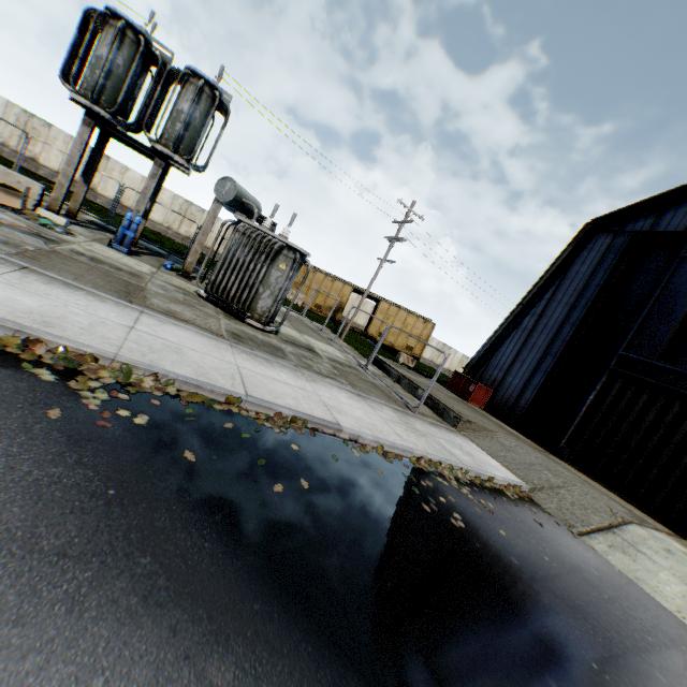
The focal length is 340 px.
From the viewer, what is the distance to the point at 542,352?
17078 mm

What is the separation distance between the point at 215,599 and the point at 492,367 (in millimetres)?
19062

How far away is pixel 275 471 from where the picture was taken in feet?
14.0

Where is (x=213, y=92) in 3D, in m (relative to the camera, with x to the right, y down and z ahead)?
(-4.54, -8.73, 11.97)

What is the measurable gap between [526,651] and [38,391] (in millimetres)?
5633

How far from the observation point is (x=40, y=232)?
8.90 metres

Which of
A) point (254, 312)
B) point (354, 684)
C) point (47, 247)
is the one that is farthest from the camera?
point (254, 312)

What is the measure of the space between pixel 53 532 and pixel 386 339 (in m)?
27.8

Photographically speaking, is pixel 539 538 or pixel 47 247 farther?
pixel 47 247

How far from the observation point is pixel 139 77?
11.9 meters

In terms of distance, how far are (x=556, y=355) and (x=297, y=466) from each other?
16.0 metres

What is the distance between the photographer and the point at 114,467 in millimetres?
3064

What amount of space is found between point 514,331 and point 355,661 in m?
19.0

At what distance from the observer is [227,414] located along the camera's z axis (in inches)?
199

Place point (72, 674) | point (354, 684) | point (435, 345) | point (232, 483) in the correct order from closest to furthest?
point (72, 674) → point (354, 684) → point (232, 483) → point (435, 345)

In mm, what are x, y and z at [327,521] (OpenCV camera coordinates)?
(-175, 2003, 3873)

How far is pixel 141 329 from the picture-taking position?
6000 mm

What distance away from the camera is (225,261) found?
11.2 metres

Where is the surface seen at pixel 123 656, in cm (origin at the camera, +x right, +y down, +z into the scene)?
(-119, 170, 186)

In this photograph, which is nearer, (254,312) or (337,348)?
(254,312)

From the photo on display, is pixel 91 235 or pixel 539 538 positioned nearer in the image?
pixel 539 538

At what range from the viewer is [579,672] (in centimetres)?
358

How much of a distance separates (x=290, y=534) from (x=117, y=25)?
49.3 feet
